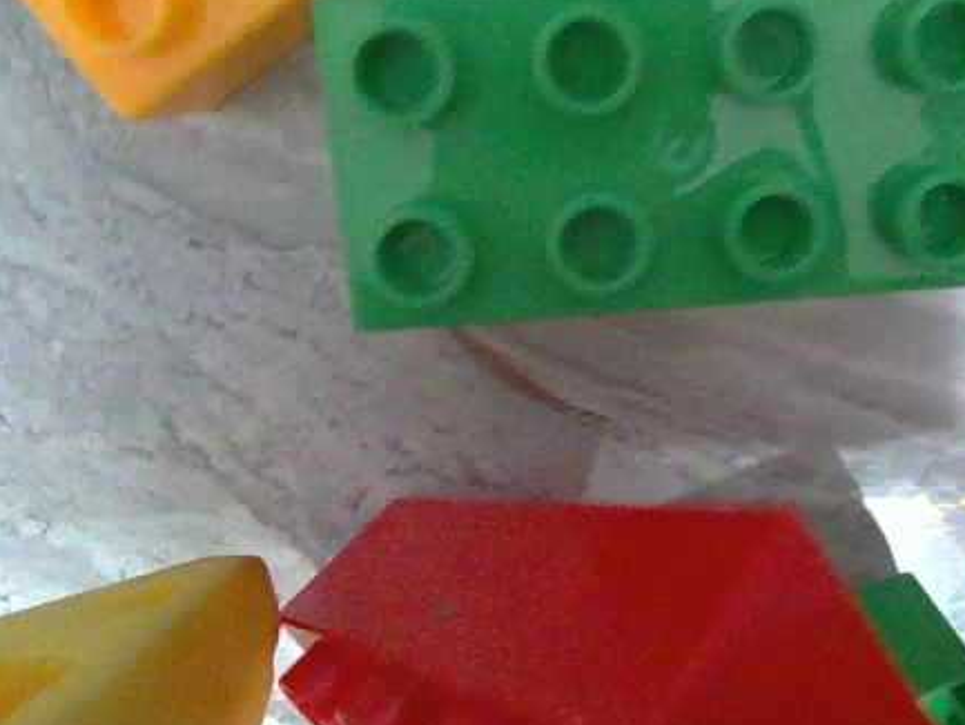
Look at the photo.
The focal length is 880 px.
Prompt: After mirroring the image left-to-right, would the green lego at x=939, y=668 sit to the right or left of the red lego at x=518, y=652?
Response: Left.

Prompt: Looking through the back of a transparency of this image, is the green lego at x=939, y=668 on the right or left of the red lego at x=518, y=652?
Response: Left.

